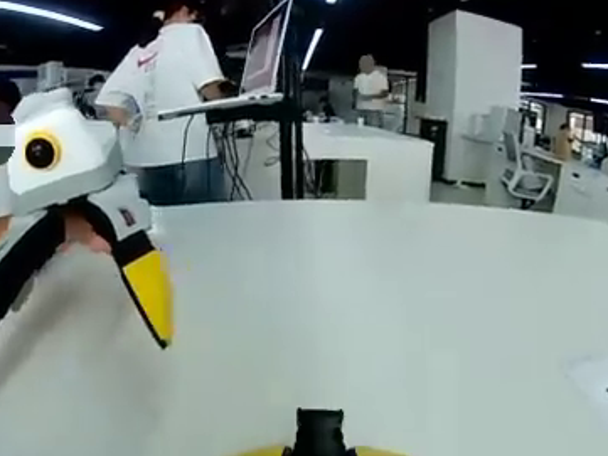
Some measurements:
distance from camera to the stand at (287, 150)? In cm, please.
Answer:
I'd say 97.5 centimeters.
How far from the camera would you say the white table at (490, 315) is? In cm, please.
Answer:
Somewhere near 26.0 centimeters.
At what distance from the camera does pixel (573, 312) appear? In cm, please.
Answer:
That's 26.0 centimeters.
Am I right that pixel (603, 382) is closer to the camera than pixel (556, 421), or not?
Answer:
nope
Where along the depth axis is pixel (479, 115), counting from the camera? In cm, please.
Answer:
Pixel (479, 115) sits about 388.9 centimeters away.
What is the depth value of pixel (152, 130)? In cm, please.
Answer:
It's 126.3 centimeters away.
